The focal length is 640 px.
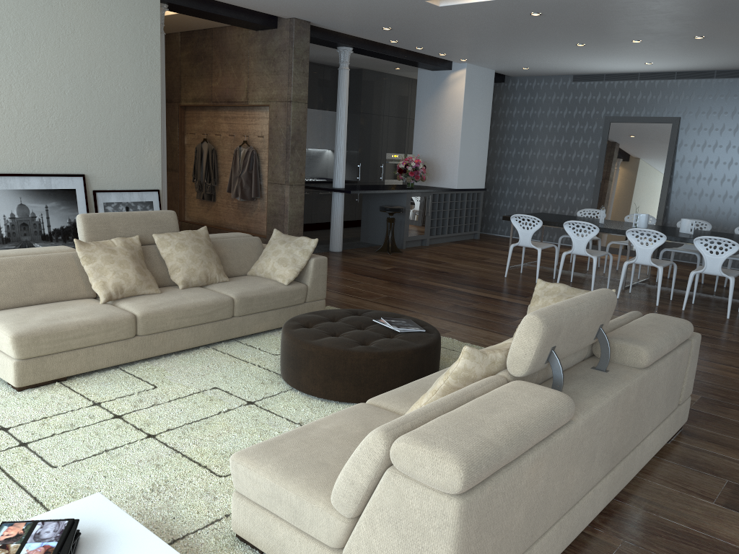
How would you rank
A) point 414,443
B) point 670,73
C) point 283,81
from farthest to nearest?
point 670,73 → point 283,81 → point 414,443

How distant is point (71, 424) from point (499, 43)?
7313 mm

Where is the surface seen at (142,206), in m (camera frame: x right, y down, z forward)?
(-2.29, -0.71, 6.46)

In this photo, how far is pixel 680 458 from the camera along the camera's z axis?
338 cm

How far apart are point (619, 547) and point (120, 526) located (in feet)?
6.25

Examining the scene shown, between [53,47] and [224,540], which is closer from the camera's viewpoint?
[224,540]

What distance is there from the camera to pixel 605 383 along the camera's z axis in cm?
272

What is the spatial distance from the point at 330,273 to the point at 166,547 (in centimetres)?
578

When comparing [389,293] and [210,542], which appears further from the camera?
[389,293]

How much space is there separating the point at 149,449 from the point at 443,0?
17.6 ft

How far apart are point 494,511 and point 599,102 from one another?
10.5m

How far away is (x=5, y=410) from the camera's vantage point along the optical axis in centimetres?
345

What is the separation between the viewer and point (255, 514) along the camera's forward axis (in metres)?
2.32

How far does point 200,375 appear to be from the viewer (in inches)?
162

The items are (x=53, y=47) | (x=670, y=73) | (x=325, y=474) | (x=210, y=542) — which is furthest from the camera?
(x=670, y=73)

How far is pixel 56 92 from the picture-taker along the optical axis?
224 inches

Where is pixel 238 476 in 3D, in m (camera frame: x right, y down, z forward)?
(-0.48, 0.74, 2.36)

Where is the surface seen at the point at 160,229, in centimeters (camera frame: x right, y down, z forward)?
(-164, -38, 501)

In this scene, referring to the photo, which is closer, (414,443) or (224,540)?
(414,443)

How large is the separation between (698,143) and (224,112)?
7295 mm

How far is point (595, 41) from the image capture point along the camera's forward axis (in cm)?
803

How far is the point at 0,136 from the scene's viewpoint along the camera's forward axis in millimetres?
5399

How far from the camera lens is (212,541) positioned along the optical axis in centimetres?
242
